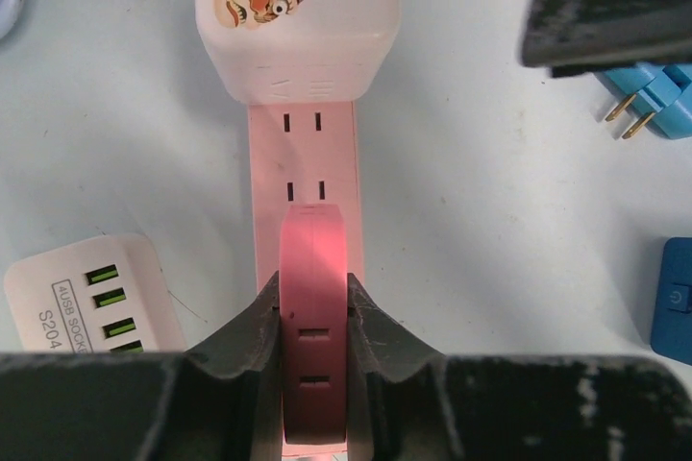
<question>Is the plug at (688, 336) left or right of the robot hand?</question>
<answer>Right.</answer>
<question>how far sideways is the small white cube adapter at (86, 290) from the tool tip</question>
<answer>Left: 9.0 centimetres.</answer>
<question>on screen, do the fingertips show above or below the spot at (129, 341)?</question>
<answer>Above.</answer>
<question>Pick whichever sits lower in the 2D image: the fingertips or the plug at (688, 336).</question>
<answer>The plug at (688, 336).</answer>
